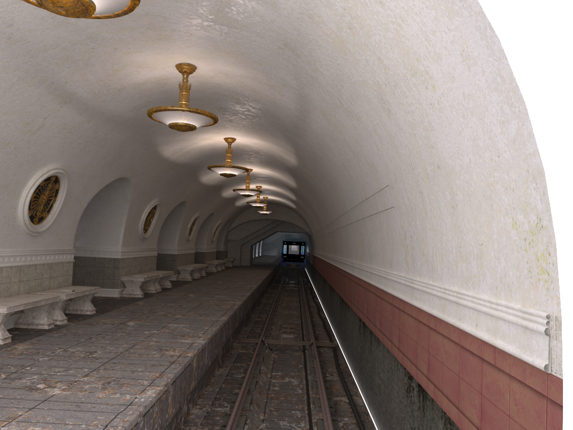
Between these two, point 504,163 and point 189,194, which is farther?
point 189,194

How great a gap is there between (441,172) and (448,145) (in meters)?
0.32

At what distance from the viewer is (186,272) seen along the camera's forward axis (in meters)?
18.7

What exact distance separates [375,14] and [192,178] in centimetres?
1270

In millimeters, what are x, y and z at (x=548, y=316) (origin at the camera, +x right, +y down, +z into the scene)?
(1195, 464, 2268)

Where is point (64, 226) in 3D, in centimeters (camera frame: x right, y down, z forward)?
(-420, 22, 938)

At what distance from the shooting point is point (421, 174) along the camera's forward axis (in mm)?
4093

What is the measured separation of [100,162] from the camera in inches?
377

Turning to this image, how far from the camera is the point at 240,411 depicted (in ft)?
23.4

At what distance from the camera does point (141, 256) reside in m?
14.2

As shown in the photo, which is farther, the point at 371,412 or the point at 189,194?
the point at 189,194

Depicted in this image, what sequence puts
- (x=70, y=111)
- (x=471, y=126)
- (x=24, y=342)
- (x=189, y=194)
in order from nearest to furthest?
(x=471, y=126)
(x=24, y=342)
(x=70, y=111)
(x=189, y=194)

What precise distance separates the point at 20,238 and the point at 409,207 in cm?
633

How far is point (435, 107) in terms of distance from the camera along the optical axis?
3277 mm

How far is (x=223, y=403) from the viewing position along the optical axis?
7.77m

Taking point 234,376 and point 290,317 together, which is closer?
point 234,376

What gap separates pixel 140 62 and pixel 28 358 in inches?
162

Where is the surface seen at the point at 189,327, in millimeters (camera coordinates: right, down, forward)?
(-1669, 1938, 8531)

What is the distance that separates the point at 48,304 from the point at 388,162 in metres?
5.92

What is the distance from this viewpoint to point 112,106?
8.07 m

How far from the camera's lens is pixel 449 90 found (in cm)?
296

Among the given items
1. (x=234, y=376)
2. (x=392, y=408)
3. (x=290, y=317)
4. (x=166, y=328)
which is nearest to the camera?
(x=392, y=408)

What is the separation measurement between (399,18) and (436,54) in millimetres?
384
